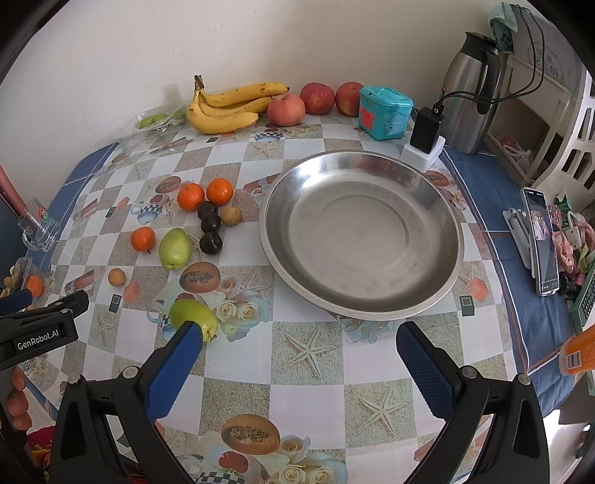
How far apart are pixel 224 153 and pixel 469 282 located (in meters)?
0.414

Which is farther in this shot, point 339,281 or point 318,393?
point 339,281

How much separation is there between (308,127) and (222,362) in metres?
0.407

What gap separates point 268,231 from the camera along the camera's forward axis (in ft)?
0.772

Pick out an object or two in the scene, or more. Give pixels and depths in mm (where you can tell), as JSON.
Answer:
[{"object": "phone", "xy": [542, 239]}, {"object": "steel kettle", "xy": [460, 73]}, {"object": "teal tin", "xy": [385, 113], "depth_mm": 322}, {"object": "green fruit", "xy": [192, 318]}, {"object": "large steel plate", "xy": [361, 234], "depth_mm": 264}]

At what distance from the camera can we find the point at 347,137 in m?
0.378

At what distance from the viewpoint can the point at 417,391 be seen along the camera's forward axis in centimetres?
16.1

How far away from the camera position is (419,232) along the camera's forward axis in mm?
259

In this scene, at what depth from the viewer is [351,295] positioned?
0.221 m

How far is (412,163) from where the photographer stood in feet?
1.073

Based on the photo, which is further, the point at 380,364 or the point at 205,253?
the point at 205,253

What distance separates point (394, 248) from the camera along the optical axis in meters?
0.250

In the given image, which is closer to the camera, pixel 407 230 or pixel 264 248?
pixel 264 248

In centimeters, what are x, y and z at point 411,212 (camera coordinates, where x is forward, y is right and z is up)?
(27.7, 14.9, 4.1)

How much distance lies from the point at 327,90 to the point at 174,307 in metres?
0.465

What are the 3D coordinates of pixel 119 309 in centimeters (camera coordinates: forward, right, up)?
(22.0, -22.8, -8.2)

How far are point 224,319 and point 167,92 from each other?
0.587 m

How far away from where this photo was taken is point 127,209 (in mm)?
322
